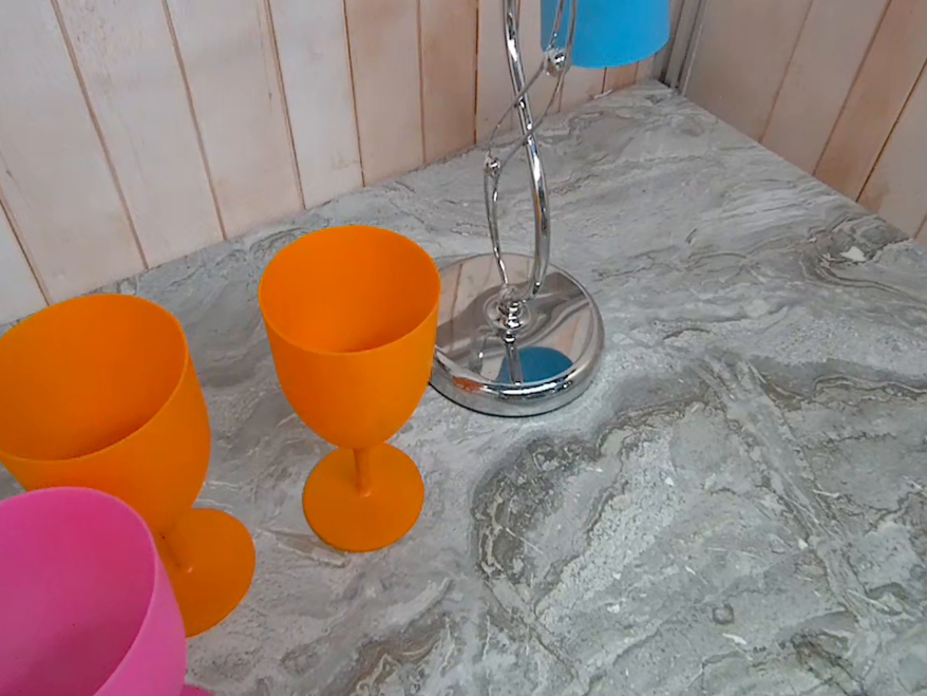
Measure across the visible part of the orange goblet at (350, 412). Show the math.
Physical span ≈ 18.5 cm
Opposite edges: (350, 226), (350, 550)
Span in pixels = 550 - 226 = 324 px
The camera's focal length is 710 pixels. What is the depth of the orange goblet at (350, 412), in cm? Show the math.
Depth = focal length * physical span / span in pixels = 710 * 18.5 / 324 = 40.5 cm
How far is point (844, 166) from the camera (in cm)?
76.1
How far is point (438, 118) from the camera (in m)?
0.716
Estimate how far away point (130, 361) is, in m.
0.331
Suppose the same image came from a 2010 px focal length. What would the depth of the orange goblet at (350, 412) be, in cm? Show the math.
Depth = focal length * physical span / span in pixels = 2010 * 18.5 / 324 = 114.8 cm
